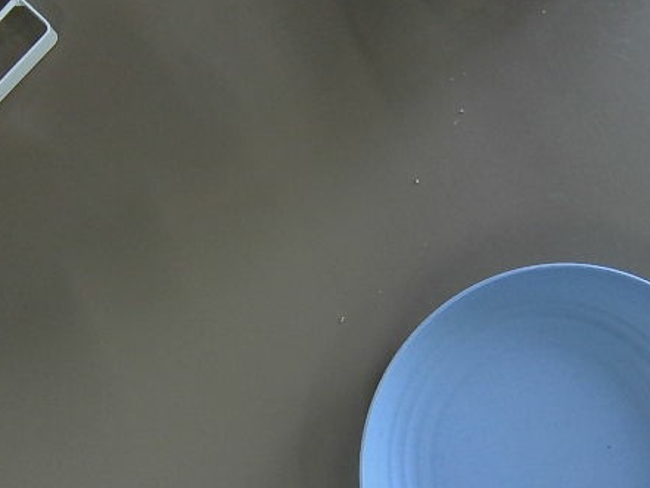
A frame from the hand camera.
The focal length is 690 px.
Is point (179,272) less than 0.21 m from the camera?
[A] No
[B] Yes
A
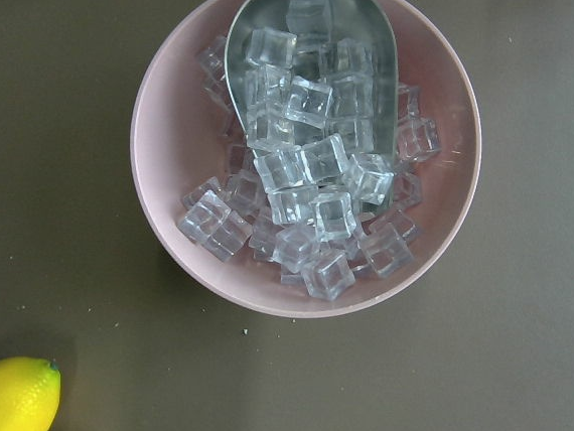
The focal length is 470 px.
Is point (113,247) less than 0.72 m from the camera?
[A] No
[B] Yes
B
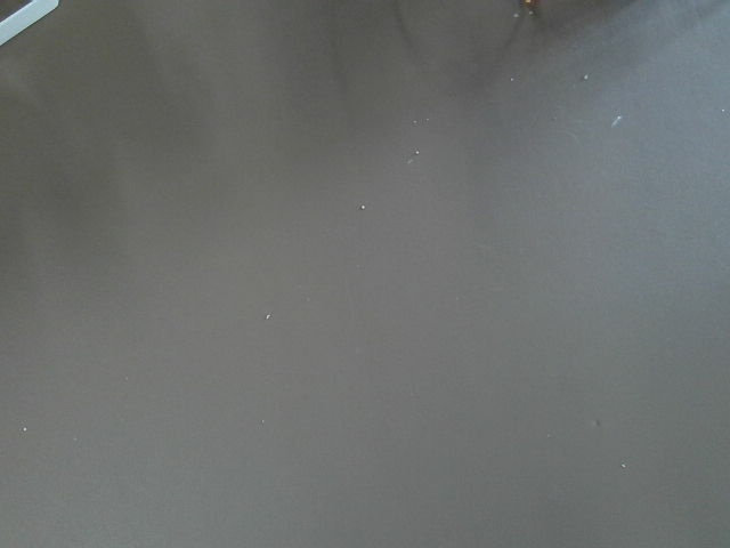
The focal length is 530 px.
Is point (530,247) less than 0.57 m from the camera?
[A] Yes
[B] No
A
